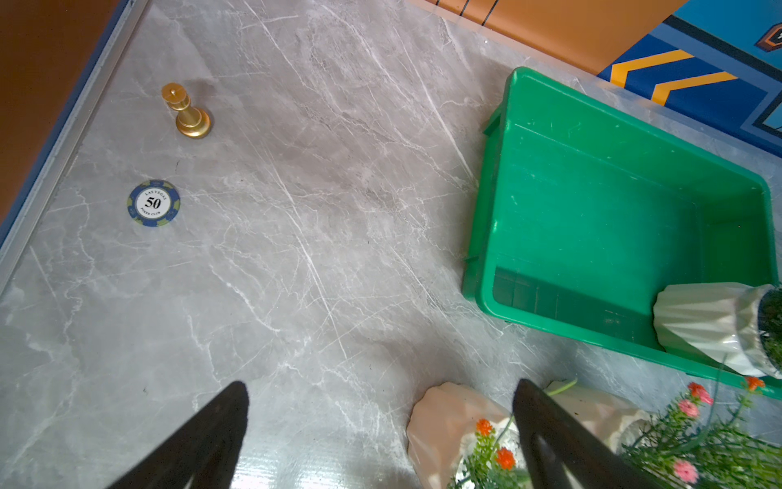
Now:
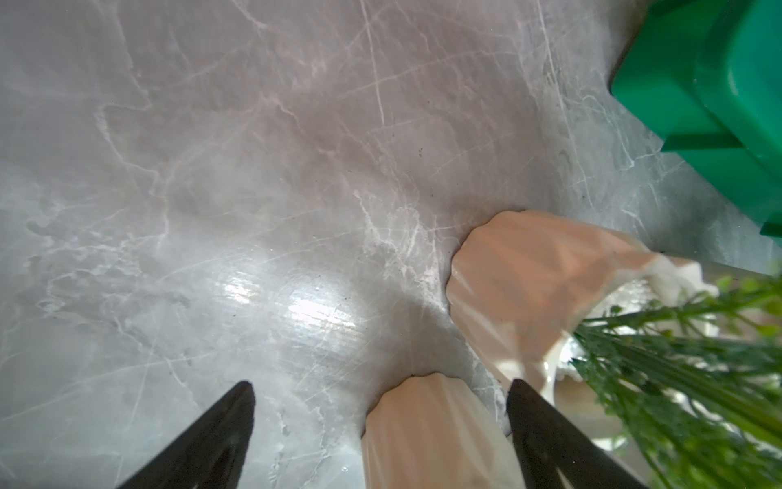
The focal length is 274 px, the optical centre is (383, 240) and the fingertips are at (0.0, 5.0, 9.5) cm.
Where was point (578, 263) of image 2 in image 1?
[455, 429]
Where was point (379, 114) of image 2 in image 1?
[343, 353]
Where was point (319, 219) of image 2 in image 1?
[316, 426]
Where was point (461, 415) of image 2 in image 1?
out of view
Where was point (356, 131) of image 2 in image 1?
[331, 366]
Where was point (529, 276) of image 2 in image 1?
[437, 441]
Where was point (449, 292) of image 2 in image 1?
[410, 456]
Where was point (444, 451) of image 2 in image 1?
out of view
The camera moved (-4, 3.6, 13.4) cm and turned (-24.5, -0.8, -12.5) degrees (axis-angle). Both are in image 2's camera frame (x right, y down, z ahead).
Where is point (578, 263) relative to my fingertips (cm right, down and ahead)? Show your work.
Same point in image 1: (455, 429)
Lens distortion: small
Without the rotation = (455, 429) rotated by (24.5, 0.8, 12.5) degrees = (422, 299)
Shift in x = 422 − 578 = -156 px
Pixels from centre = 422 − 383 = 39 px
Depth = (focal length × move right − pixels from centre × move ahead) ÷ shift = (274 × (-4) − 39 × 13.4) ÷ (-156) = (-1096 − 522.6) ÷ (-156) = -1618.6 ÷ (-156) = 10.4 cm
Right of the camera = (x − centre x) × depth ÷ focal length = (578 − 383) × 10.4 ÷ 274 = 7.4 cm
Down from the camera = (y − centre y) × depth ÷ focal length = (263 − 240) × 10.4 ÷ 274 = 0.9 cm
Offset = (right, down, depth) − fingertips = (7.4, 0.9, 10.4) − (0.0, 5.0, 9.5) = (7.4, -4.1, 0.9) cm
Is that point where the fingertips would close? no
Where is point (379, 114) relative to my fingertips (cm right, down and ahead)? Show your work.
Same point in image 1: (343, 353)
Lens distortion: small, but non-square pixels can throw off triangulation
Depth ≈ 14.3 cm
Right of the camera ≈ -0.2 cm
Down from the camera ≈ -6.2 cm
Offset = (right, down, depth) − fingertips = (-0.2, -6.2, 14.3) − (0.0, 5.0, 9.5) = (-0.2, -11.2, 4.8) cm
Is that point where the fingertips would close? no
